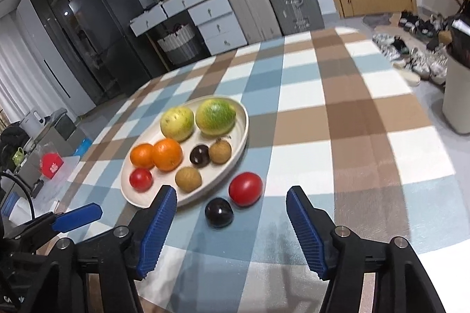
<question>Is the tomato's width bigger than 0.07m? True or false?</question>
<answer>False.</answer>
